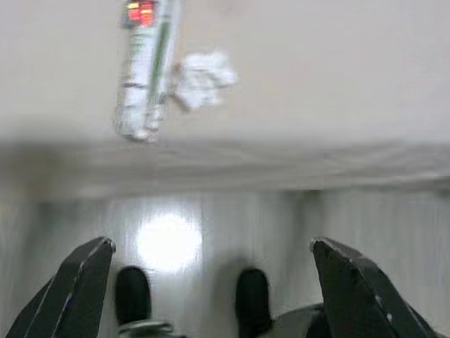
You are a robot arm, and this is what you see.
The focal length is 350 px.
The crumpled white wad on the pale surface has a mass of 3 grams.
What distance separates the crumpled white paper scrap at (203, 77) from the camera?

27.5 cm

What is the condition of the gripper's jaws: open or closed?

They are open

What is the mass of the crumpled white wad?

3 grams

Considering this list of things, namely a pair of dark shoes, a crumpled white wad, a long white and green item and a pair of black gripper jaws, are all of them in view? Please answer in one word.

Yes

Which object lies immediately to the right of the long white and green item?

A crumpled white wad

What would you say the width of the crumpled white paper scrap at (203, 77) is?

5.2 cm

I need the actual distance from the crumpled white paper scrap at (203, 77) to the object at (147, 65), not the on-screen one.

4.4 cm

